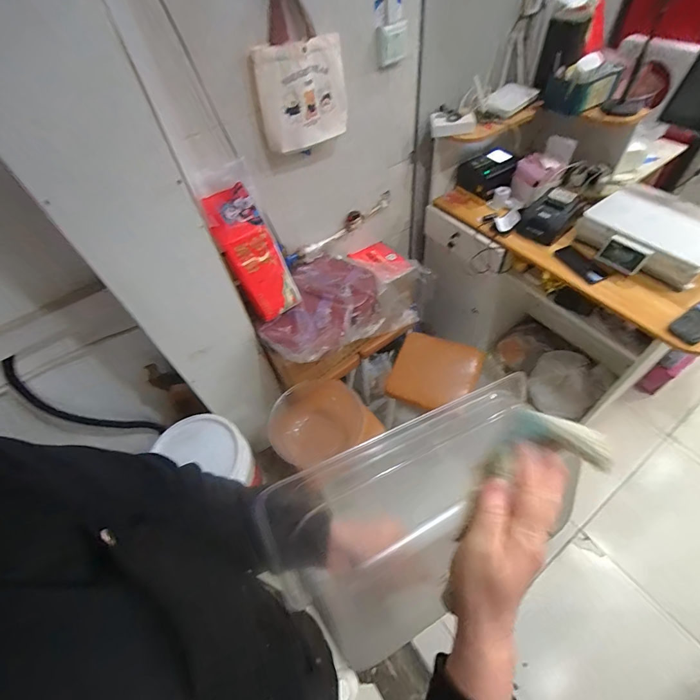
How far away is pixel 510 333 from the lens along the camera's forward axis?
1.709m

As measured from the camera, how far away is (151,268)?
901mm

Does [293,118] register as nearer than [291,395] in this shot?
Yes

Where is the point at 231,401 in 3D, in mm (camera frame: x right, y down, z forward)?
(-402, 173, 1247)

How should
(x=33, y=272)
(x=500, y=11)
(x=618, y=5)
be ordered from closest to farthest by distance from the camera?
(x=33, y=272) → (x=500, y=11) → (x=618, y=5)

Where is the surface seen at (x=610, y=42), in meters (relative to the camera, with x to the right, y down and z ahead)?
(1.067, -1.259, 1.511)

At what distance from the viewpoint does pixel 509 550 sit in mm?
260

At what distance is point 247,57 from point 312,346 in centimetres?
69.8

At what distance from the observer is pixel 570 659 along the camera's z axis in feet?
3.743

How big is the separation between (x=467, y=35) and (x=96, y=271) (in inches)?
48.78

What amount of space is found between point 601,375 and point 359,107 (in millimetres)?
1335

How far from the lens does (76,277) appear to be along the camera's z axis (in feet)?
2.890

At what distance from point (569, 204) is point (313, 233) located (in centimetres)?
82.2

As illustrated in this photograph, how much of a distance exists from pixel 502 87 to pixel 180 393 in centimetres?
151.4

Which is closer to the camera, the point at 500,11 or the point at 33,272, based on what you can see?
the point at 33,272

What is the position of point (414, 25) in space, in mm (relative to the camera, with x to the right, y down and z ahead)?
(181, -909, 1032)

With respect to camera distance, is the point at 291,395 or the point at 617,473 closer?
the point at 291,395

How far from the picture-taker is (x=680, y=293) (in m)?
1.019

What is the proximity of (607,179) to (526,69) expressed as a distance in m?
0.487

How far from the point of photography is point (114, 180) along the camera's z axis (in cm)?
68.6

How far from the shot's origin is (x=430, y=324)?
1688 mm

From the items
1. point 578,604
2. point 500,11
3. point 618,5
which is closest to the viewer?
point 500,11

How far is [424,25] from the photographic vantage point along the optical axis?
3.430 ft
